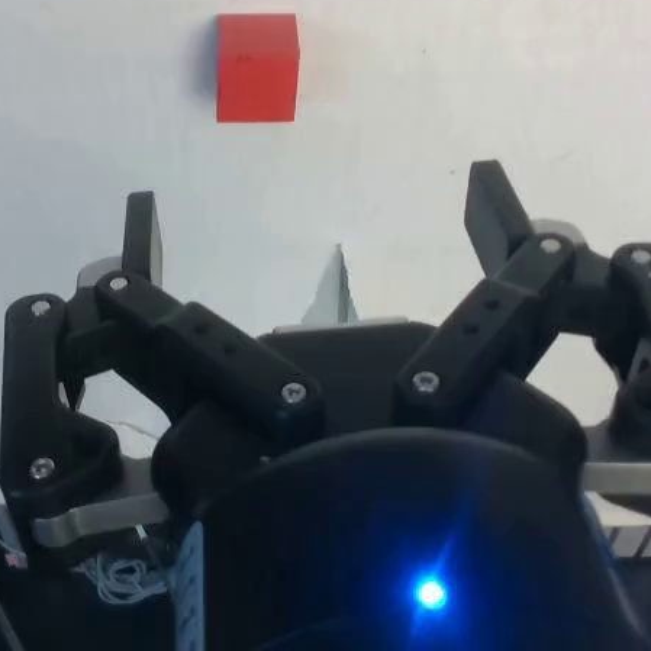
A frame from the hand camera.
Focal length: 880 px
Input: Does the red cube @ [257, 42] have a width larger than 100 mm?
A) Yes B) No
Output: B) No
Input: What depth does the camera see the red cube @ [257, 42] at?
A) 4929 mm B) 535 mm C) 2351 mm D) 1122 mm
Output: B) 535 mm
